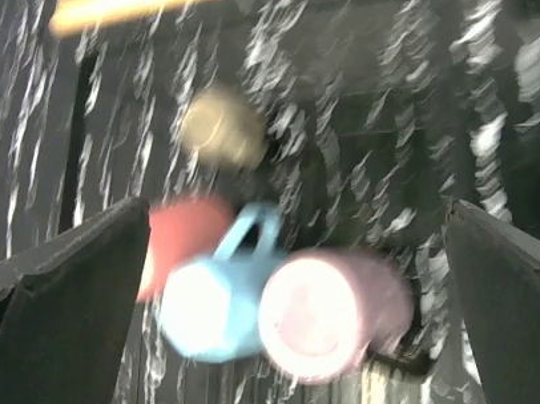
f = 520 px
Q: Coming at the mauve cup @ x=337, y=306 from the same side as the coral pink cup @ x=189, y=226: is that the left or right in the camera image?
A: left
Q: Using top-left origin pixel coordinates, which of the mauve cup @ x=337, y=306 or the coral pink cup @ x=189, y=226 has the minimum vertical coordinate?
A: the coral pink cup
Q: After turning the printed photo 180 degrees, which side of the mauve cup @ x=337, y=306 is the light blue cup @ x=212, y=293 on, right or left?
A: right
